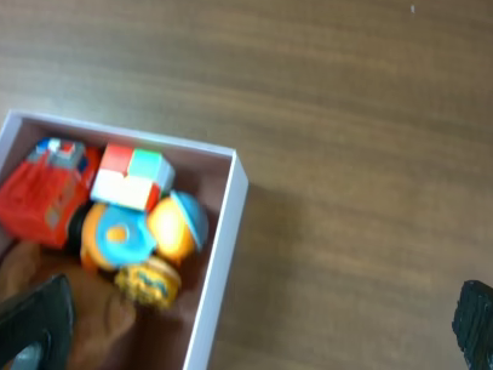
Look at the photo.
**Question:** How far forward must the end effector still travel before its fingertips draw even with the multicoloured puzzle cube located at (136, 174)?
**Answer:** Around 22.2 centimeters forward.

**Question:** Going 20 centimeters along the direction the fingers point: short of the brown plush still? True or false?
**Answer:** False

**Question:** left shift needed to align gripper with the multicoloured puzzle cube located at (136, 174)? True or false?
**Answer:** True

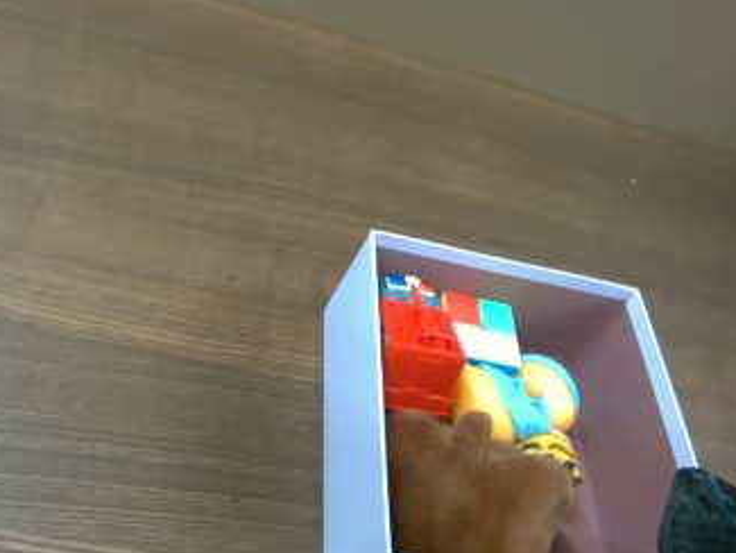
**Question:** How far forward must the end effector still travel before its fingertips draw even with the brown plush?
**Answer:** Around 20.3 centimeters forward.

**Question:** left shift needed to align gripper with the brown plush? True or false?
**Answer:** False

